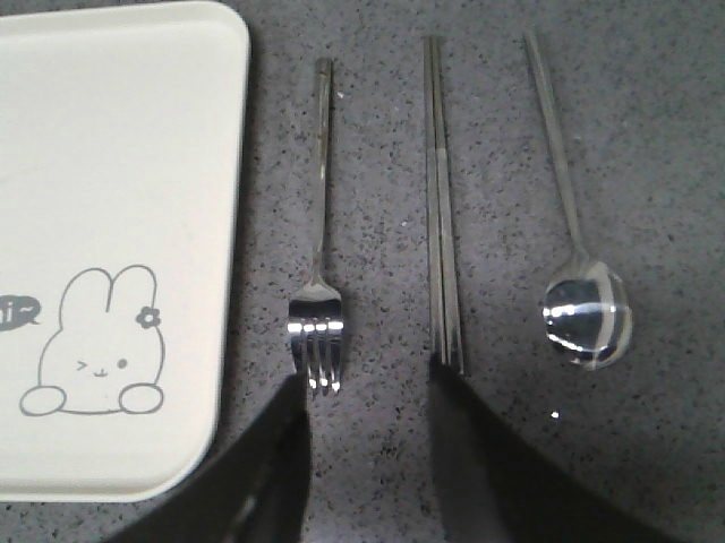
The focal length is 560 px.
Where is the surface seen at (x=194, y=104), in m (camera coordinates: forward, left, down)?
(0.310, 0.091, -0.085)

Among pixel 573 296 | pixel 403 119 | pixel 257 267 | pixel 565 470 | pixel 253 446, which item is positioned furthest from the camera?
pixel 403 119

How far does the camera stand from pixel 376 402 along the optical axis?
9.57 inches

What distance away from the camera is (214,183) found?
29.0cm

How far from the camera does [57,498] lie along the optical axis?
22.8 centimetres

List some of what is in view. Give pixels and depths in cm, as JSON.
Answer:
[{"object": "fork", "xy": [322, 243], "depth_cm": 27.2}, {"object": "chopsticks", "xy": [442, 215], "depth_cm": 27.1}, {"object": "spoon", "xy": [571, 227], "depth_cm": 26.3}]

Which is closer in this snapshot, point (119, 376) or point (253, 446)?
point (253, 446)

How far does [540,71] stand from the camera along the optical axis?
11.63 inches

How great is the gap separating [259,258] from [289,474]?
19.5cm

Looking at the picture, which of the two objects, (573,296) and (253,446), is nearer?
(253,446)

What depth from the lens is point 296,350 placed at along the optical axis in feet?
0.804

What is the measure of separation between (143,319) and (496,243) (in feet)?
0.563

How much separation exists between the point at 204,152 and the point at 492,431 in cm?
25.0

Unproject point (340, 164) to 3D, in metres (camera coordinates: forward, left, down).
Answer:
(0.289, 0.010, -0.049)

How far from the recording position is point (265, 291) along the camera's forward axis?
0.876ft

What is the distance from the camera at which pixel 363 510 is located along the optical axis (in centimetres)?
22.8

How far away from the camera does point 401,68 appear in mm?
307

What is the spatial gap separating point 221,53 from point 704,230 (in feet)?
0.871
